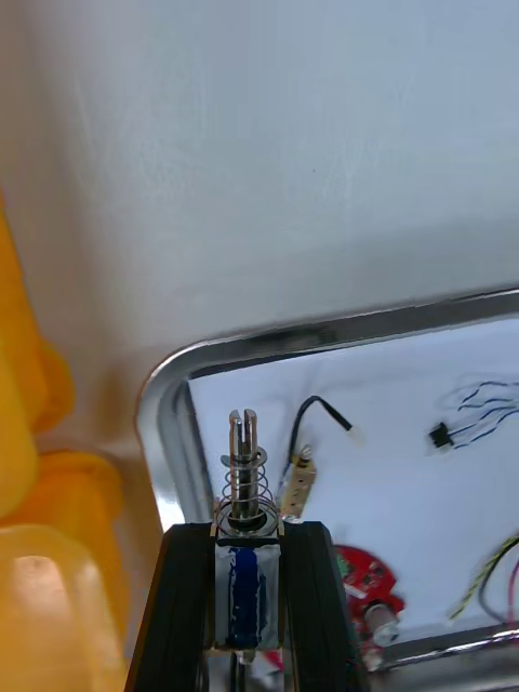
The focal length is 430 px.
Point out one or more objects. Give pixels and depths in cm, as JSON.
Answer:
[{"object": "tray", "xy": [163, 399], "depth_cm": 19.0}]

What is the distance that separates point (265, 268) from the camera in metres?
0.207

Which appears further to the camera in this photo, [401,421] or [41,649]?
[41,649]

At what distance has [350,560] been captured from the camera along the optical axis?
0.825 ft

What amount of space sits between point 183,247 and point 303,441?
0.393ft

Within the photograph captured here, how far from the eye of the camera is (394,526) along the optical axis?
0.820 feet

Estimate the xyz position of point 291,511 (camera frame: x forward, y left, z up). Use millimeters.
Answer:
(224, -22, -93)

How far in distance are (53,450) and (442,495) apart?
221 mm

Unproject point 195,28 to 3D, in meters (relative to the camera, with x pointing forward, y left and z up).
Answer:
(0.178, 0.023, 0.130)

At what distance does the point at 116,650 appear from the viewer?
177 mm

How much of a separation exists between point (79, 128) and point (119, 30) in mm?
43

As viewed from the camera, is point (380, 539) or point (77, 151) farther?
point (380, 539)

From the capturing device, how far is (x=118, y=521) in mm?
237

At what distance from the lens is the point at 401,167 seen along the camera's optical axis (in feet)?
0.654

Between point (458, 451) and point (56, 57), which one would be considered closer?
point (56, 57)

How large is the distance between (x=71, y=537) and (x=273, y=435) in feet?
0.352

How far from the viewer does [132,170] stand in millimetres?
191

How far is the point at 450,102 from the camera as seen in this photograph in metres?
0.193
